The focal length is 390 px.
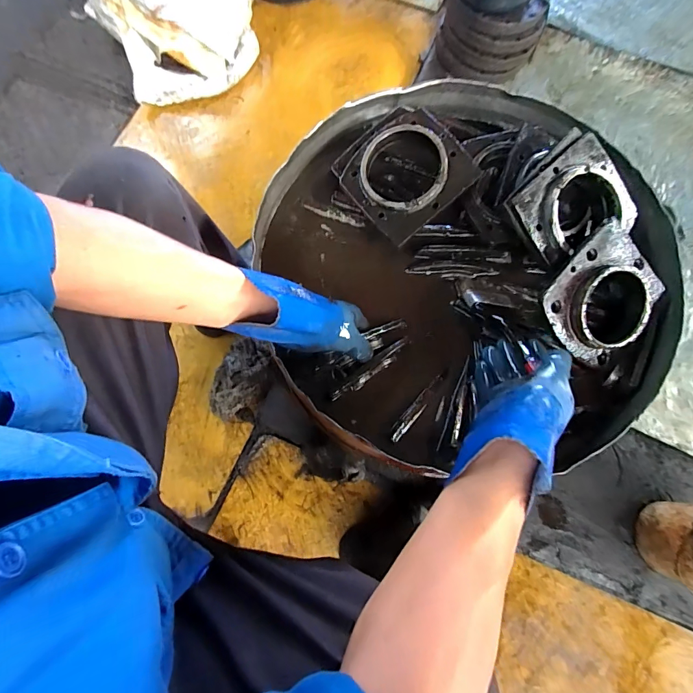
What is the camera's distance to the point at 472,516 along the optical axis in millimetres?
319

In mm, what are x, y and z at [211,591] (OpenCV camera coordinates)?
(-132, 239, 383)

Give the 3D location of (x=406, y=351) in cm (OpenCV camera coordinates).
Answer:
(8.6, 0.7, 56.0)

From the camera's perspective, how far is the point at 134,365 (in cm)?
45.5

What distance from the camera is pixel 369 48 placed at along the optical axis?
1.18m

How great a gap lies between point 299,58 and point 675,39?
3.628ft

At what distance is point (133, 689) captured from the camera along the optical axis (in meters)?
0.23

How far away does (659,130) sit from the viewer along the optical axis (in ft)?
3.42

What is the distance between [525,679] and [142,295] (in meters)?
1.00

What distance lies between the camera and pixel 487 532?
1.007ft

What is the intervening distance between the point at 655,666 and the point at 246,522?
86.3 centimetres

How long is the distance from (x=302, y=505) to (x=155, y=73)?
1.22 m

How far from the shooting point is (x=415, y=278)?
578mm

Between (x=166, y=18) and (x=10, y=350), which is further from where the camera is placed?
(x=166, y=18)

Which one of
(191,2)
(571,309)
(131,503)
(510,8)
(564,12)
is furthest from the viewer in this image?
(564,12)

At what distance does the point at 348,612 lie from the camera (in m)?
0.36

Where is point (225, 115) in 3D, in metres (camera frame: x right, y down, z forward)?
(-0.354, -0.674, 1.145)

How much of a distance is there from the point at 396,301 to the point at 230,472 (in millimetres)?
548

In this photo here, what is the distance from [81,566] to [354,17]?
152.8 centimetres

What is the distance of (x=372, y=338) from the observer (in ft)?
1.78

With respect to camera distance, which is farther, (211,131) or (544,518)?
(211,131)

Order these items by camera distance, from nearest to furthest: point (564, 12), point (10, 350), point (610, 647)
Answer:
point (10, 350) → point (610, 647) → point (564, 12)

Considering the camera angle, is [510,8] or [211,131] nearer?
[510,8]
